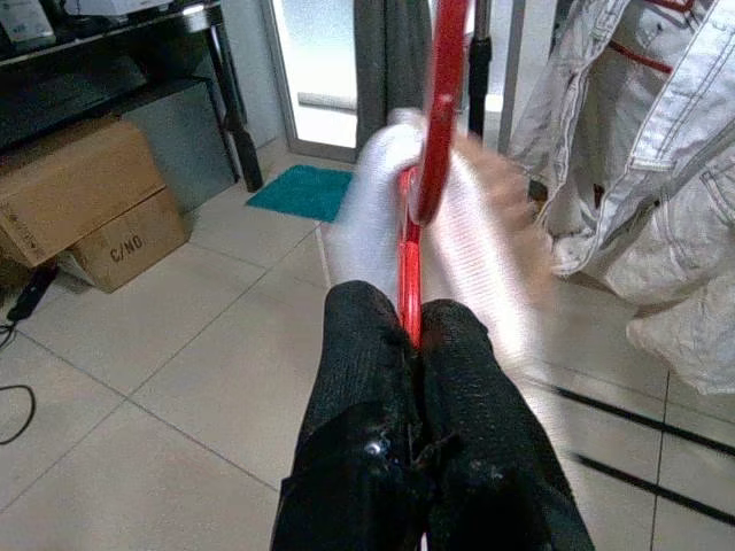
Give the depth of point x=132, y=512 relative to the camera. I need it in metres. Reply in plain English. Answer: The range from the camera to point x=132, y=512 is 0.838 m.
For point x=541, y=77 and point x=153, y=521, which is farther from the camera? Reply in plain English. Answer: For point x=541, y=77 versus point x=153, y=521, the deeper object is point x=153, y=521.
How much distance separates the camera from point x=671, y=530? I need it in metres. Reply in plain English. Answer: The estimated depth of point x=671, y=530 from the camera is 0.719 m.
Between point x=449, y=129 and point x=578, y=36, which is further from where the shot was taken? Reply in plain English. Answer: Of point x=578, y=36 and point x=449, y=129, the more remote from the camera is point x=578, y=36.
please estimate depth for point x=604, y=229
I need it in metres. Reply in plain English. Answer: The distance between the camera and point x=604, y=229 comes out to 0.505 m.
